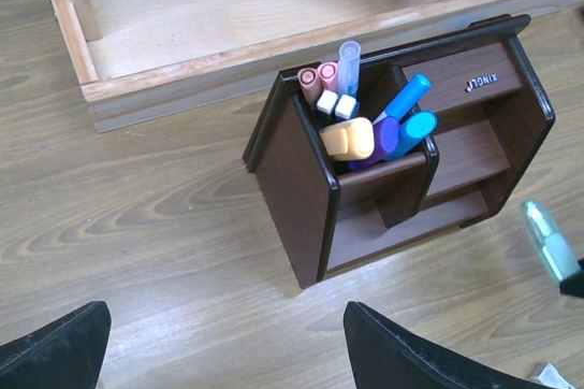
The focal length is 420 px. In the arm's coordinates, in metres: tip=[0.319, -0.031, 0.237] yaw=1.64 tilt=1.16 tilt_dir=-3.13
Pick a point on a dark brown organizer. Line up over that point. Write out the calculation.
Dark brown organizer: at (296, 170)
Going straight down, the gripper lands at: (205, 352)
Error right in the picture ≈ 0.061 m
Error up in the picture ≈ 0.123 m
Picture right, in the arm's axes = (cos(yaw), sin(yaw)) = (cos(1.64), sin(1.64)) = (-0.069, 0.998)
Picture up, in the arm's axes = (-sin(yaw), cos(yaw)) = (-0.998, -0.069)
Move = error right * picture right + error up * picture up = 0.061 * (-0.069, 0.998) + 0.123 * (-0.998, -0.069) = (-0.127, 0.052) m
New position = tip + move = (0.319, -0.031) + (-0.127, 0.052) = (0.192, 0.021) m
Distance to move = sqrt((-0.127)^2 + 0.052^2) = 0.137 m
Lined up to begin with (within 0.02 m)? 0.137 >= 0.02, so no
